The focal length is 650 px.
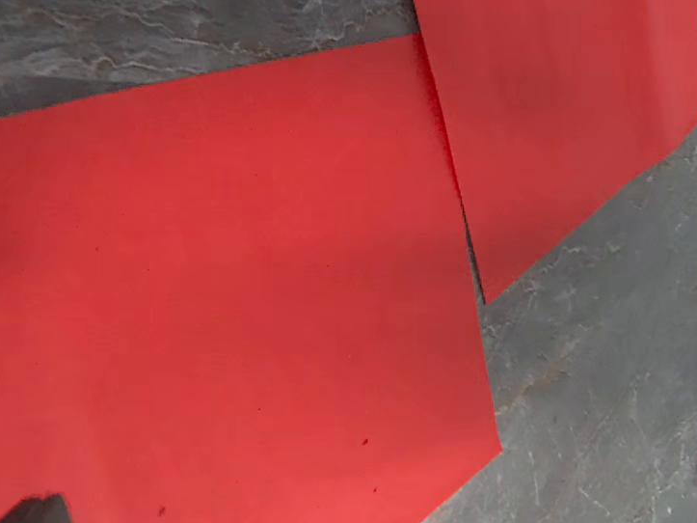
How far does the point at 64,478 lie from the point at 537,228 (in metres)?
0.180

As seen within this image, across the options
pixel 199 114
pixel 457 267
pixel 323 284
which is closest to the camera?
pixel 199 114

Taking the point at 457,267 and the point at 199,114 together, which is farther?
the point at 457,267

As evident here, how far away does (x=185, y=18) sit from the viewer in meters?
0.159

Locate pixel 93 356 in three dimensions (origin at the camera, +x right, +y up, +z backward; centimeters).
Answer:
(-5.9, -1.9, -15.6)

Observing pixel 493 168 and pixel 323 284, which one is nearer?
pixel 323 284

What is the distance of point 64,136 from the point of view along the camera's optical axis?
146mm

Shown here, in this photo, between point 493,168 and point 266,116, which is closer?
point 266,116

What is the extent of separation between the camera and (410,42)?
0.670 feet

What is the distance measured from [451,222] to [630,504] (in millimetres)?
182

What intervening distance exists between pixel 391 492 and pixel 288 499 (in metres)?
0.040

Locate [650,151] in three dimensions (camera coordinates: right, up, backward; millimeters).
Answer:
(145, 51, -301)

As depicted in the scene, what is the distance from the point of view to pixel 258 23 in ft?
0.562

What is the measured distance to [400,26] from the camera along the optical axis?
0.201 m

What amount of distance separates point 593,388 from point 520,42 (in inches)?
5.76

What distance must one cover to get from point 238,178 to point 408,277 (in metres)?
0.069

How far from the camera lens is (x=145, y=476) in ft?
0.549

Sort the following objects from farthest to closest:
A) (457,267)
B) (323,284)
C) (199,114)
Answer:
(457,267), (323,284), (199,114)

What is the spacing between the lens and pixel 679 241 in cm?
32.9

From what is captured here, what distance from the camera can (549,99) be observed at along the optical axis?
0.819 ft

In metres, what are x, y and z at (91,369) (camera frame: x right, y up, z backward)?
(-0.059, -0.022, -0.156)

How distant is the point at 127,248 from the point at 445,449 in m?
0.132

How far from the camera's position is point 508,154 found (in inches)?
9.37
